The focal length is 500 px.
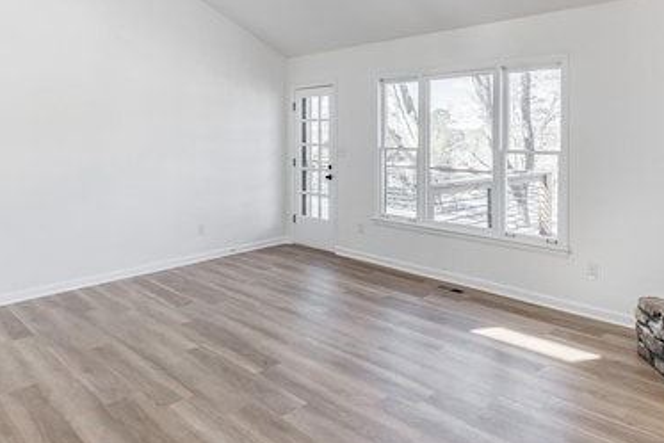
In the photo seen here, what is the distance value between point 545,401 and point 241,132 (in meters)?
4.80

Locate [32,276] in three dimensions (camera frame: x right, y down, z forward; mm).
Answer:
(-2633, 450, 5241)

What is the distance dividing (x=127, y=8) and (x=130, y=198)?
6.42 ft

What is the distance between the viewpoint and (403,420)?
271cm

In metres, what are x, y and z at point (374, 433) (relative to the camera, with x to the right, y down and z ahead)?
(0.24, 1.03, 2.62)

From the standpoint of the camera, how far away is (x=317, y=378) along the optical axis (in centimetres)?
323

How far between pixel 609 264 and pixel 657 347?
0.90m

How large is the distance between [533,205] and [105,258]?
4.24m

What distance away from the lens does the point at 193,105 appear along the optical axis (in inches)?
235

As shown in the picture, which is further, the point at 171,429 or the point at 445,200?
the point at 445,200

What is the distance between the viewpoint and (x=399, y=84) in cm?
537

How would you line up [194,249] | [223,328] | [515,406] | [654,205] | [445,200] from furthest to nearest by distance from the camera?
[194,249]
[445,200]
[223,328]
[654,205]
[515,406]

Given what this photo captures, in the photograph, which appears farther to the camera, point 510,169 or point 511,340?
point 510,169

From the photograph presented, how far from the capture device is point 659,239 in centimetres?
334

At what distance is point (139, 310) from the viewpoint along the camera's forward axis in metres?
4.69

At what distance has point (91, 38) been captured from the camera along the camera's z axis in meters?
5.26

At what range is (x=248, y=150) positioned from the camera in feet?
21.4

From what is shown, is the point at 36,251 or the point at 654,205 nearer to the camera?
the point at 654,205

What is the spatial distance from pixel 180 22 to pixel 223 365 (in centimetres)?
396

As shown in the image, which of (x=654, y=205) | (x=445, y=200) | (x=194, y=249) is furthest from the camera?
(x=194, y=249)

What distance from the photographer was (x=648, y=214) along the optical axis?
11.1 ft

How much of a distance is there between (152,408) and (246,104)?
415 centimetres

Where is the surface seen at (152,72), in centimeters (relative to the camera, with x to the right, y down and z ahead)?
(-186, -162, 565)
